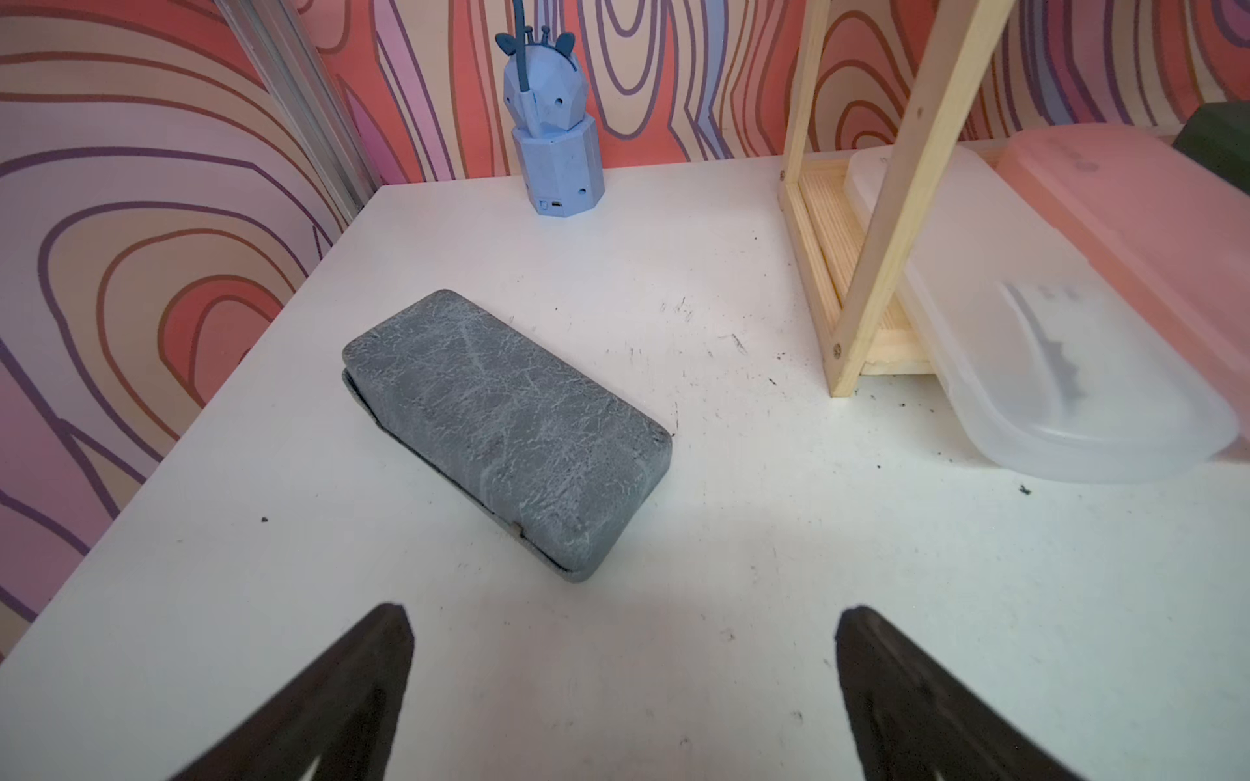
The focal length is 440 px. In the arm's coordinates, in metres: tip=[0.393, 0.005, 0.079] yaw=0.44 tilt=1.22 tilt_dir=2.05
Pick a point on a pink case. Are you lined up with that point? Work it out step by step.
Pink case: pixel (1100, 191)
Spot straight below the gripper: (648, 697)
Gap right in the image: about 0.241 m
Gap up in the image: about 0.193 m
Image right, in the arm's axes = (cos(yaw), sin(yaw)) = (cos(0.44), sin(0.44)) = (0.905, 0.426)
Image up, in the arm's axes = (-sin(yaw), cos(yaw)) = (-0.426, 0.905)
Move = gap right * image right + gap up * image up = 0.241 * (0.905, 0.426) + 0.193 * (-0.426, 0.905) = (0.136, 0.277) m
Goal = tip + move = (0.393, 0.005) + (0.136, 0.277) = (0.529, 0.282) m
Distance to move = sqrt(0.136^2 + 0.277^2) = 0.309 m
Lined up (within 0.02 m)? 0.309 >= 0.02, so no
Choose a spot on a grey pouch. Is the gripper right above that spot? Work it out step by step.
Grey pouch: pixel (549, 451)
Spot straight below the gripper: (648, 697)
Gap right in the image: about -0.036 m
Gap up in the image: about 0.072 m
Image right, in the arm's axes = (cos(yaw), sin(yaw)) = (cos(0.44), sin(0.44)) = (0.905, 0.426)
Image up, in the arm's axes = (-sin(yaw), cos(yaw)) = (-0.426, 0.905)
Move = gap right * image right + gap up * image up = -0.036 * (0.905, 0.426) + 0.072 * (-0.426, 0.905) = (-0.063, 0.050) m
Goal = tip + move = (0.393, 0.005) + (-0.063, 0.050) = (0.330, 0.055) m
Distance to move = sqrt((-0.063)^2 + 0.050^2) = 0.080 m
Lined up (within 0.02 m)? 0.080 >= 0.02, so no
